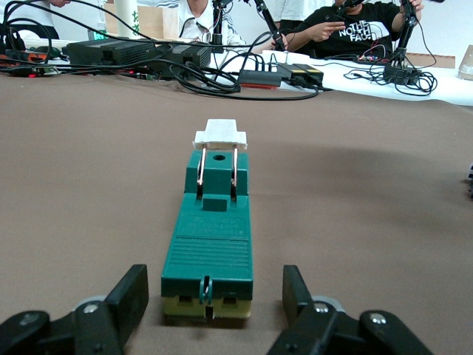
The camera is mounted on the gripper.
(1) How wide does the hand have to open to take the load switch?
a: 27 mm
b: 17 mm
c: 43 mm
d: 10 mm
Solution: c: 43 mm
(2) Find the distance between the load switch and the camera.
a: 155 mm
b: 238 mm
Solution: a: 155 mm
